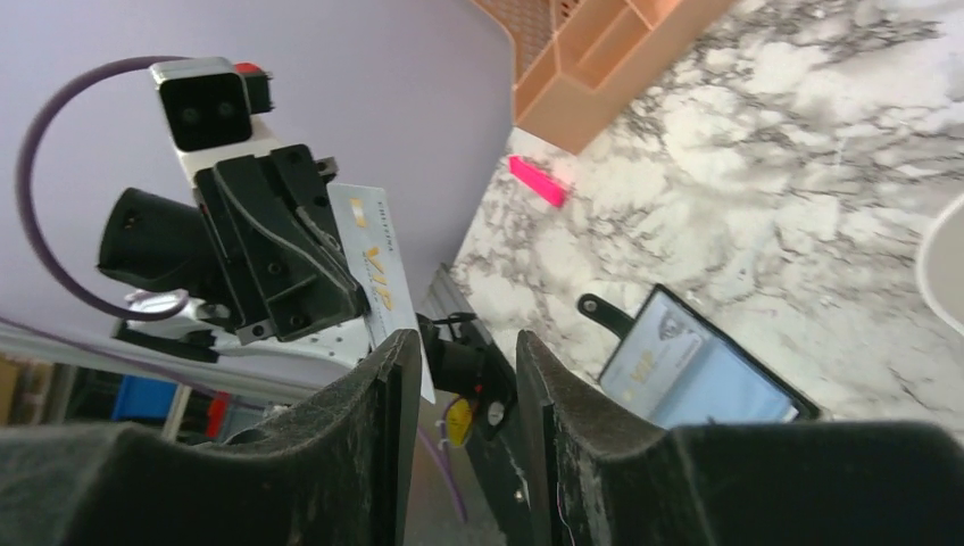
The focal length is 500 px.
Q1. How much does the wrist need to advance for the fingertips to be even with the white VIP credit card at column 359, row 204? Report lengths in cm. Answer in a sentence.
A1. To be level with the white VIP credit card at column 359, row 204, the gripper must still advance 5.5cm.

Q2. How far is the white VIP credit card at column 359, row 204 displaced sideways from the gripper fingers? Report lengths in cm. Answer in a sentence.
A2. The side offset from the fingertips to the white VIP credit card at column 359, row 204 works out to 4.0cm to the left.

